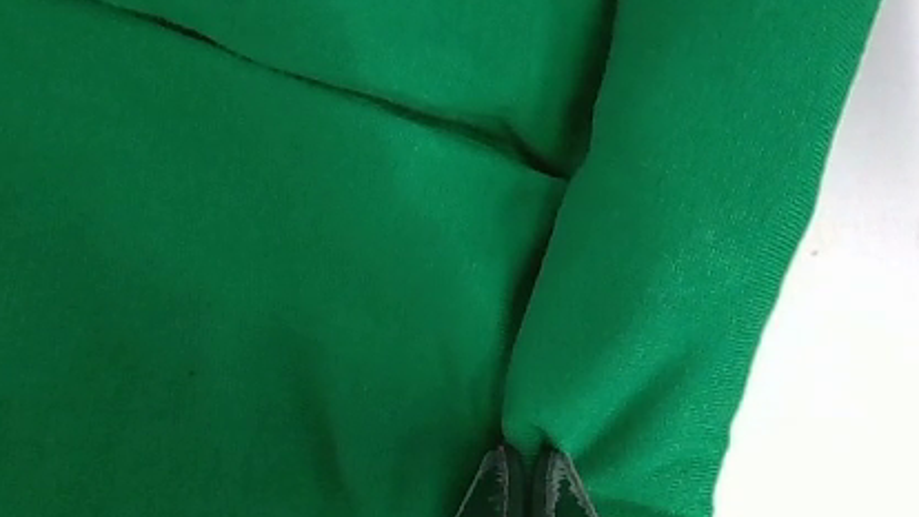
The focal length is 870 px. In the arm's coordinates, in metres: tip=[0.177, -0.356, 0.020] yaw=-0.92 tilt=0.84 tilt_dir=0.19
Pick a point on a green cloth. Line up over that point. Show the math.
Green cloth: at (227, 207)
Going straight down, the gripper lands at: (507, 462)
Error right in the image ≈ -0.046 m
Error up in the image ≈ 0.045 m
Image right, in the arm's axes = (cos(yaw), sin(yaw)) = (cos(-0.92), sin(-0.92)) = (0.606, -0.796)
Image up, in the arm's axes = (-sin(yaw), cos(yaw)) = (0.796, 0.606)
Move = error right · image right + error up · image up = -0.046 · (0.606, -0.796) + 0.045 · (0.796, 0.606) = (0.008, 0.064) m
Goal = tip + move = (0.177, -0.356) + (0.008, 0.064) = (0.185, -0.292) m
Length of the move = √(0.008² + 0.064²) = 0.064 m
Lined up before the move (within 0.02 m)? 0.064 ≥ 0.02, so no
